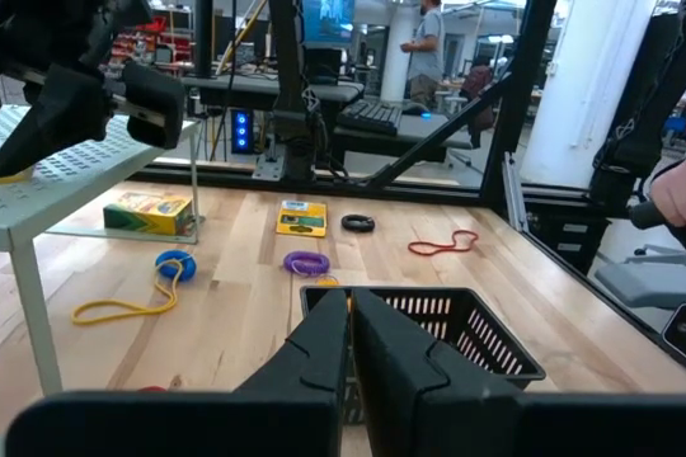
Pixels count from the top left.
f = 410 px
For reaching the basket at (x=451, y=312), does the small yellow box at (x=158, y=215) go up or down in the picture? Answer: down
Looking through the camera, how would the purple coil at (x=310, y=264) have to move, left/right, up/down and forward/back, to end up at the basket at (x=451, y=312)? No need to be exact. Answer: right by 128 millimeters, down by 34 millimeters and back by 128 millimeters
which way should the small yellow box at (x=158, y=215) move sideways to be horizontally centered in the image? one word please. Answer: right
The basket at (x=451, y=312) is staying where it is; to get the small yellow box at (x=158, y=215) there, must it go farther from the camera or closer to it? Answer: closer
